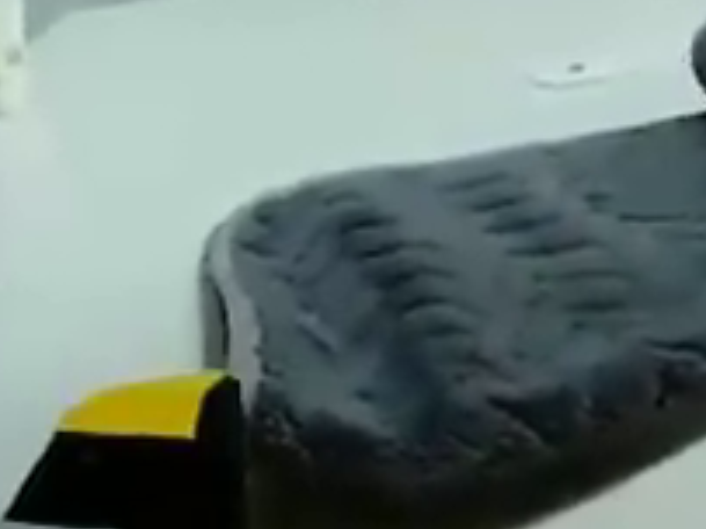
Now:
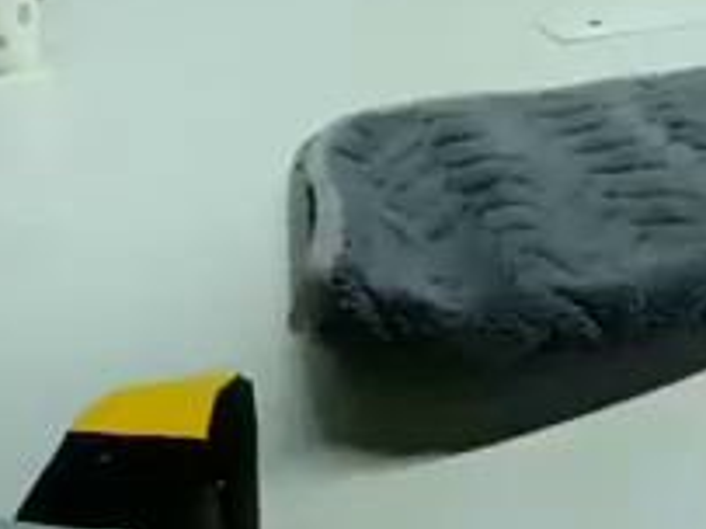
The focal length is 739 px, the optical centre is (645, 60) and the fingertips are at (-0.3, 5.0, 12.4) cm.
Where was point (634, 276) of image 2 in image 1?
[574, 378]
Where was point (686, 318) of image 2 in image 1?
[635, 415]
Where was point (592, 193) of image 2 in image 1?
[518, 278]
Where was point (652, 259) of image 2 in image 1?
[591, 356]
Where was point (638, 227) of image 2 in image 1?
[570, 315]
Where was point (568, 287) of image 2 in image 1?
[504, 396]
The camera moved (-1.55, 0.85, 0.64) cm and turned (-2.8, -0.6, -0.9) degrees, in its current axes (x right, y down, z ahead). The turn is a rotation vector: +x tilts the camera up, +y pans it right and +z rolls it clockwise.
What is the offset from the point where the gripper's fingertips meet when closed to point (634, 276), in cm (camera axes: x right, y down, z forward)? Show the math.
Match in image 1: (574, 378)
Lens distortion: too large to triangulate
Depth by eye ≈ 18.0 cm
Right of the camera = (x - centre x) × depth / focal length = (634 - 645) × 18.0 / 739 = -0.3 cm
Down from the camera = (y - centre y) × depth / focal length = (276 - 60) × 18.0 / 739 = 5.3 cm
From the fingertips = (right, down, depth) - fingertips = (-0.3, 5.3, 18.0) - (-0.3, 5.0, 12.4) = (0.0, 0.3, 5.6) cm
Between the fingers? no
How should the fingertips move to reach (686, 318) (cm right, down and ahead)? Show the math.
Match in image 1: (635, 415)
Lens distortion: too large to triangulate
Depth by eye ≈ 17.7 cm
Right of the camera ≈ 1.0 cm
Down from the camera ≈ 6.4 cm
From the fingertips = (right, down, depth) - fingertips = (1.0, 6.4, 17.7) - (-0.3, 5.0, 12.4) = (1.3, 1.4, 5.3) cm
Between the fingers? no
